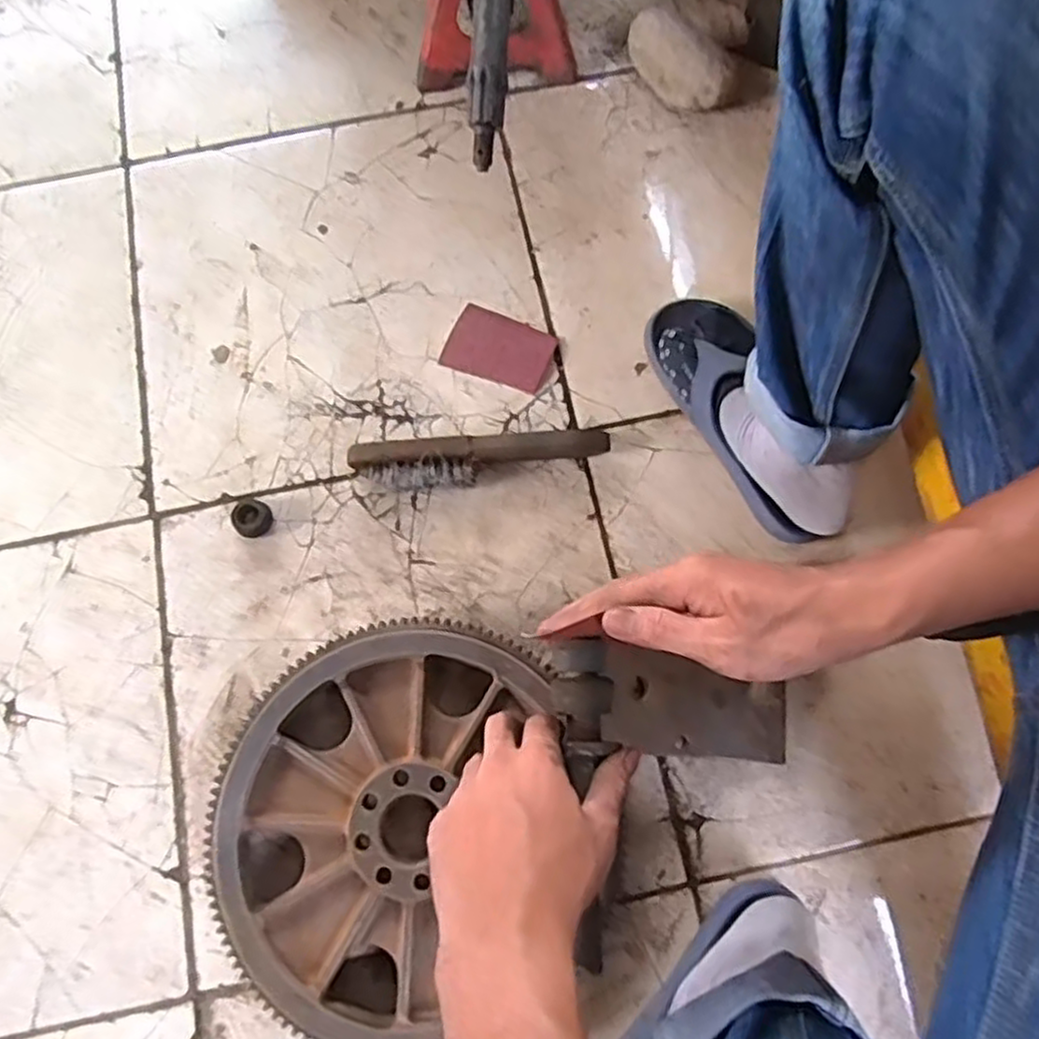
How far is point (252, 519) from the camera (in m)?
0.668
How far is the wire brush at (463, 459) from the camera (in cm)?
68.4
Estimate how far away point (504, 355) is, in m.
0.727
